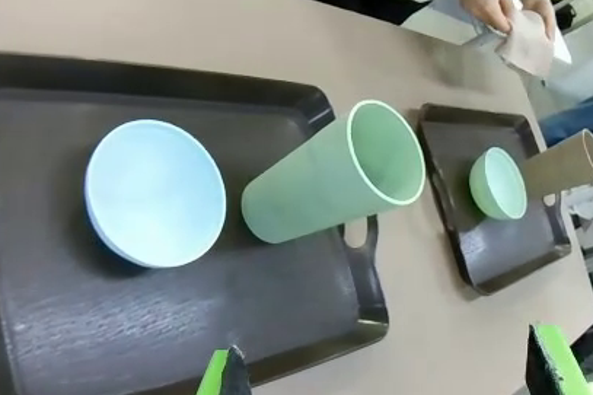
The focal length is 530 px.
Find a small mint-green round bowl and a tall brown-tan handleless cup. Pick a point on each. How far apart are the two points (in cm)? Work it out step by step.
Small mint-green round bowl: at (497, 185), depth ≈ 79.1 cm
Tall brown-tan handleless cup: at (568, 165), depth ≈ 79.0 cm
Gap in the image plane ≈ 12.5 cm
Depth gap = 79.1 - 79.0 = 0.1 cm
Total distance = sqrt(gap in the image plane^2 + depth gap^2) = sqrt(12.5^2 + 0.1^2) = 12.5 cm
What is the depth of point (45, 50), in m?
0.410
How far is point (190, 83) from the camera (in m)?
0.510
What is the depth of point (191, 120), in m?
0.512
